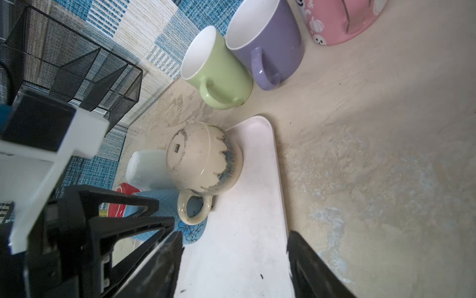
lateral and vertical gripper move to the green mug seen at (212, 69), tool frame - Left 3.4 cm / up 7.4 cm
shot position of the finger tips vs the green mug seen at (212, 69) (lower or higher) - Lower
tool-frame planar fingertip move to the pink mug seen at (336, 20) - Right 10.9 cm / up 12.3 cm
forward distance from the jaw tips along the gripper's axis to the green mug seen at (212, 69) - 19.4 cm
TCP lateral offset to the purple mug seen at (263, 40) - Right 3.1 cm
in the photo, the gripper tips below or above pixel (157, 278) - Above
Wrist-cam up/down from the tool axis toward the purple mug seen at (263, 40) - Up
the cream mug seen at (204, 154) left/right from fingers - Left 4.0 cm
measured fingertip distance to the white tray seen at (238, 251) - 15.0 cm
